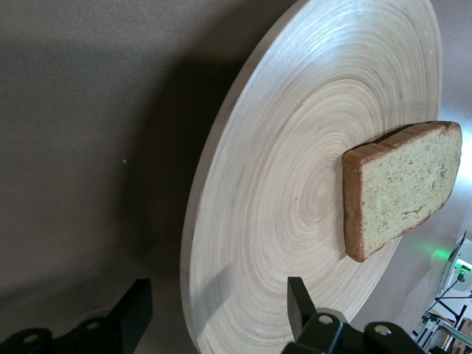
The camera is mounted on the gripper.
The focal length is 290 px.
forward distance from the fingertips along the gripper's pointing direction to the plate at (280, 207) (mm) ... 44
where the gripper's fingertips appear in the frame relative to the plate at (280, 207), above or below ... below
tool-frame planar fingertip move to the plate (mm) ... right: 40, up: 39
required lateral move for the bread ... right
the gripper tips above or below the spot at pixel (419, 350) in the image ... above
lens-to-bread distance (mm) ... 267
